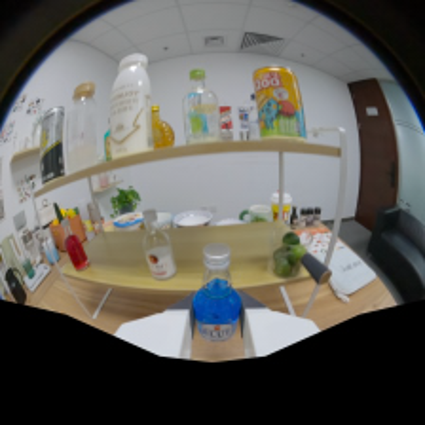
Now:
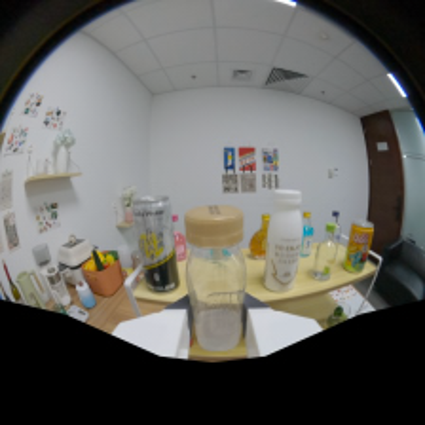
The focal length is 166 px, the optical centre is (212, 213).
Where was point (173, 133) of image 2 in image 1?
hidden
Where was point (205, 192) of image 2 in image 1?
hidden
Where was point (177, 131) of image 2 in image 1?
[151, 99]
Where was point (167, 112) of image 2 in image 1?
hidden
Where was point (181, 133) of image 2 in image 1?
[155, 100]
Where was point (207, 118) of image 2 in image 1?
[181, 83]
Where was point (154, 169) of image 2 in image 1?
hidden
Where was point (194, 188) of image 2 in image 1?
hidden
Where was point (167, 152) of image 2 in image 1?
hidden
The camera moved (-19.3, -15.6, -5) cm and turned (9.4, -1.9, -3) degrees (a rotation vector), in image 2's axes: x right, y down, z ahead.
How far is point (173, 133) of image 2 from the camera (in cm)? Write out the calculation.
Same point in image 1: hidden, so can't triangulate
Depth by eye ≈ 191.4 cm
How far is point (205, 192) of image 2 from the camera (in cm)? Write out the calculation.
Same point in image 1: hidden, so can't triangulate
Depth by eye ≈ 204.0 cm
